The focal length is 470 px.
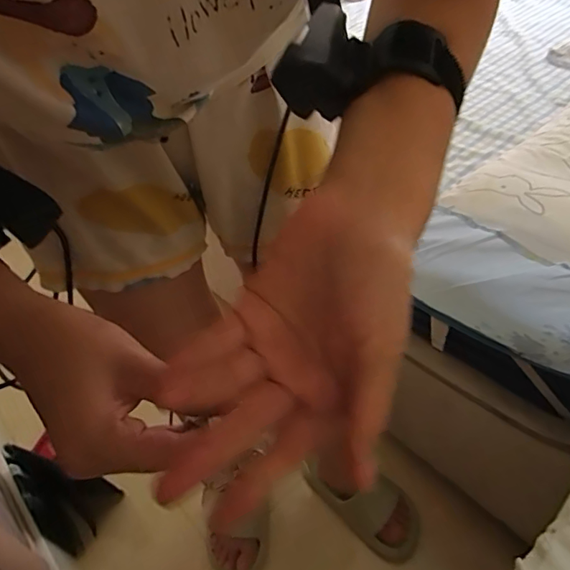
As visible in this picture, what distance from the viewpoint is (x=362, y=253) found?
0.197 m

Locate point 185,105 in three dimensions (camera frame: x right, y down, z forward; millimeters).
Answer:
(-63, -114, 296)

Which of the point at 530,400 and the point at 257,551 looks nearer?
the point at 530,400

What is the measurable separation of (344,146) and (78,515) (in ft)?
3.016

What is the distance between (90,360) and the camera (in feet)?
0.749

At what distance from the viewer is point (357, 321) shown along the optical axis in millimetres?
187

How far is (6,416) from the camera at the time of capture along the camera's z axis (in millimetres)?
1129

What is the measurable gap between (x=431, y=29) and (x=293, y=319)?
0.170 meters

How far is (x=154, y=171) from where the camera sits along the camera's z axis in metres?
0.430

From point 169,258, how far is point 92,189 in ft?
0.363

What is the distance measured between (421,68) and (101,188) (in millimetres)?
300

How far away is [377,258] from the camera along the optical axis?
7.67 inches

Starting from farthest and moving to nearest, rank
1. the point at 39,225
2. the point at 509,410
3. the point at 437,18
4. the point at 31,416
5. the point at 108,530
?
the point at 31,416, the point at 108,530, the point at 509,410, the point at 39,225, the point at 437,18

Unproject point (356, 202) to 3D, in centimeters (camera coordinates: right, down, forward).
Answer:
(3.3, -3.8, 20.9)

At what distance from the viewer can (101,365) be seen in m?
0.228

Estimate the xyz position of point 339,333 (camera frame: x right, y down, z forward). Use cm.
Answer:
(2.3, 2.0, 19.5)

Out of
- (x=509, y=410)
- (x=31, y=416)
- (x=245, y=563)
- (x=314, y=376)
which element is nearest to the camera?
(x=314, y=376)

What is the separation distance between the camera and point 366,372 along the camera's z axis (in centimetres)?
18.2

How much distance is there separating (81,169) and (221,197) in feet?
0.416

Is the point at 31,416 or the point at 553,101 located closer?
the point at 553,101

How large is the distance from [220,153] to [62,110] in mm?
232

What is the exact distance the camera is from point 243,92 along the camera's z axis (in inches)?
16.14

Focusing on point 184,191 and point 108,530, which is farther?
point 108,530
